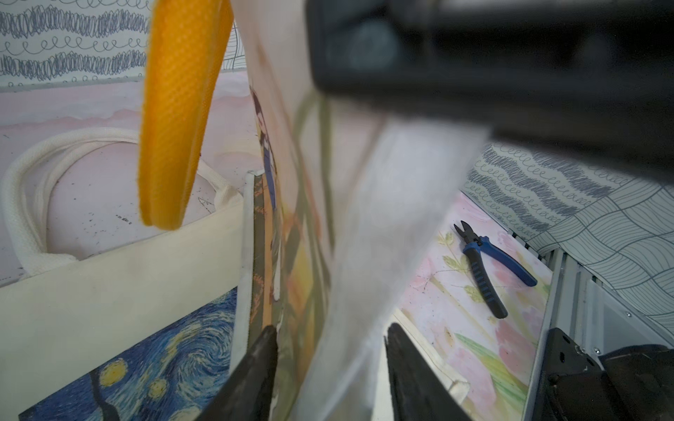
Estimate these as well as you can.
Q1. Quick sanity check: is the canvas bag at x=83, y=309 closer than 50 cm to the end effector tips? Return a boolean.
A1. True

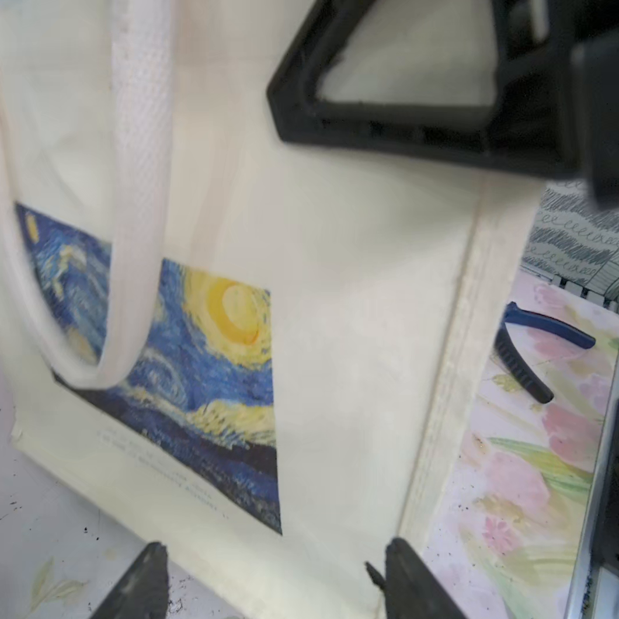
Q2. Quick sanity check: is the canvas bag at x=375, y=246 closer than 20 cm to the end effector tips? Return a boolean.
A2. True

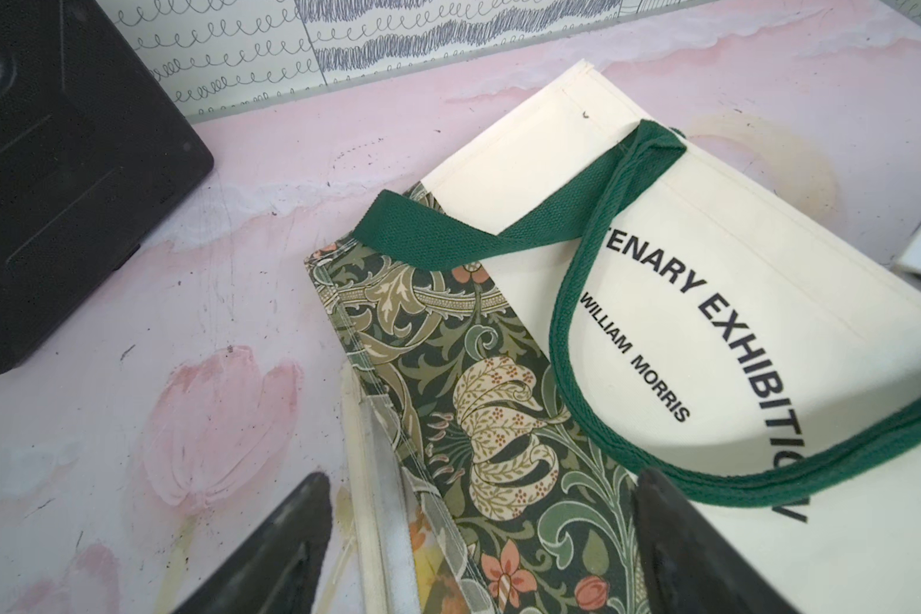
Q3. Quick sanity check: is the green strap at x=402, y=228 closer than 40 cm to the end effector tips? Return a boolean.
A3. True

